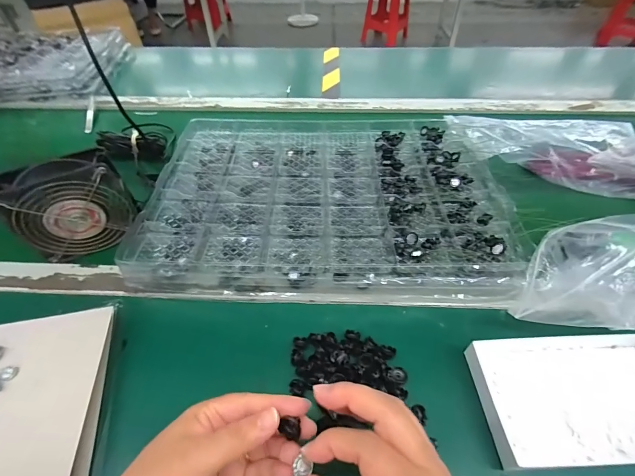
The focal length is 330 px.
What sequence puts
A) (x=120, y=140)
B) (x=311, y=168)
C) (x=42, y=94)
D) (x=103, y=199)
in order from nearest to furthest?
1. (x=103, y=199)
2. (x=311, y=168)
3. (x=120, y=140)
4. (x=42, y=94)

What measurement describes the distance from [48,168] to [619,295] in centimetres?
58.5

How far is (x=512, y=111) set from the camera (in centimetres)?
65.2

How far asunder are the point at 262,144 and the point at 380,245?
0.876 ft

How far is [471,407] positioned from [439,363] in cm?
4.3

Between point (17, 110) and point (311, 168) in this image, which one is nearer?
point (311, 168)

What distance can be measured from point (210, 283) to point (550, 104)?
0.747 meters

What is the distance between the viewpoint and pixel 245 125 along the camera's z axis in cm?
55.0

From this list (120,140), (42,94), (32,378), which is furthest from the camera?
(42,94)

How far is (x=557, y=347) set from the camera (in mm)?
327

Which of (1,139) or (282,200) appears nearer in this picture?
(282,200)

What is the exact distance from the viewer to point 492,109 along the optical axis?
0.656 m

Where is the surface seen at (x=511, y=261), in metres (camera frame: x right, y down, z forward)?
(0.212, 0.025, 0.356)

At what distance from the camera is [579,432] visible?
280 mm

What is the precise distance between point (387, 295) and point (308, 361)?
0.114 meters

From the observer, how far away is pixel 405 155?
1.653ft

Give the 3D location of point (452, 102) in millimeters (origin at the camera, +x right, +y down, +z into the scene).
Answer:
(279, -279, 677)

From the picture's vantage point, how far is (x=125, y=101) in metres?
0.695

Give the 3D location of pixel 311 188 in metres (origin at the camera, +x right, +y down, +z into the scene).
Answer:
(-0.009, -0.069, 0.454)

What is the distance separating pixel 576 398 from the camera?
11.69 inches

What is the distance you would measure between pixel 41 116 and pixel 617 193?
1.076m

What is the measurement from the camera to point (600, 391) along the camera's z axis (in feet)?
0.977
